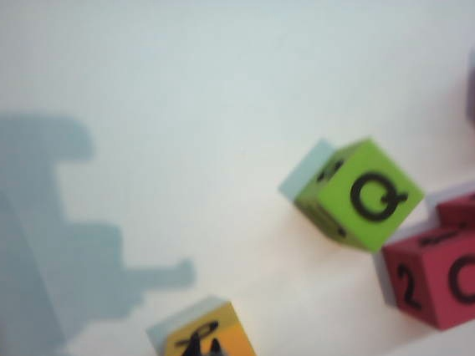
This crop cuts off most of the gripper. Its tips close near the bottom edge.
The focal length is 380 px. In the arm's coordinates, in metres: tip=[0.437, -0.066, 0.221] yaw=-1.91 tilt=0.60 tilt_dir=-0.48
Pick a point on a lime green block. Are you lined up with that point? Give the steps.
Lime green block: at (357, 200)
Going straight down, the gripper lands at: (203, 275)
Gap right in the picture ≈ 0.092 m
Gap up in the picture ≈ 0.053 m
Picture right, in the arm's axes = (cos(yaw), sin(yaw)) = (cos(-1.91), sin(-1.91)) = (-0.333, -0.943)
Picture up, in the arm's axes = (-sin(yaw), cos(yaw)) = (0.943, -0.333)
Move = gap right × picture right + gap up × picture up = 0.092 × (-0.333, -0.943) + 0.053 × (0.943, -0.333) = (0.019, -0.104) m
Goal = tip + move = (0.437, -0.066) + (0.019, -0.104) = (0.456, -0.170) m
Distance to move = √(0.019² + (-0.104)²) = 0.106 m
Lined up (within 0.02 m)? 0.106 ≥ 0.02, so no
